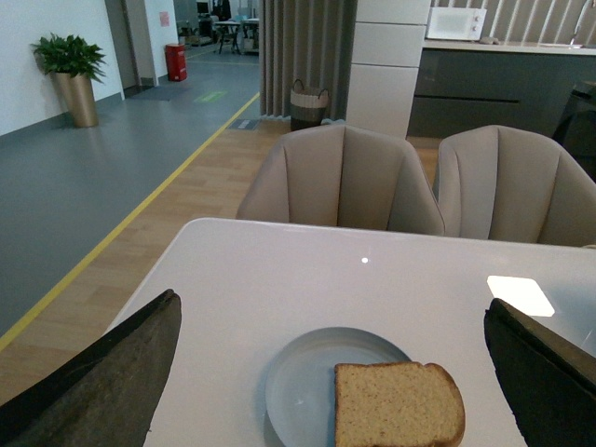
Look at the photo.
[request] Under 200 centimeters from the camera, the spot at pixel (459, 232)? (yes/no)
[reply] Yes.
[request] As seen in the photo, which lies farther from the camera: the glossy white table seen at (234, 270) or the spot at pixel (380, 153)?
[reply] spot at pixel (380, 153)
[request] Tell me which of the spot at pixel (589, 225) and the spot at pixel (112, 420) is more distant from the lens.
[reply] spot at pixel (589, 225)
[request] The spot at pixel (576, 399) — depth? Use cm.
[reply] 7.0
